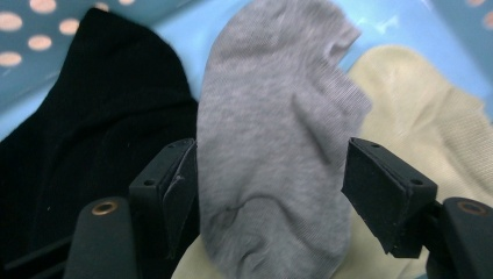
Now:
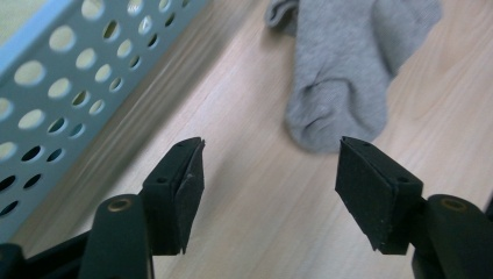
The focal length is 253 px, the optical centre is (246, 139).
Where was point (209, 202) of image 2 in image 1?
out of view
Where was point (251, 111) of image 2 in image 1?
out of view
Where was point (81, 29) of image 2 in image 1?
out of view
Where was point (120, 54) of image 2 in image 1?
out of view
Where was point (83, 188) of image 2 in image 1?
out of view
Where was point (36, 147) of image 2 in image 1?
out of view
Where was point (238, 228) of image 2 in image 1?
out of view
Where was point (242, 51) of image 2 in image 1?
out of view
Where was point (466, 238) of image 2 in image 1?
on the gripper
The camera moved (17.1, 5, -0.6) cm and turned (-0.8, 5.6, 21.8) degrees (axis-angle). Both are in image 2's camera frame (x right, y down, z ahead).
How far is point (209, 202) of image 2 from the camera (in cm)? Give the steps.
Match in image 1: out of view, so can't triangulate
Depth: about 15.0 cm
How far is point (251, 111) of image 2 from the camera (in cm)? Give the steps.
Match in image 1: out of view, so can't triangulate
Depth: about 15.9 cm
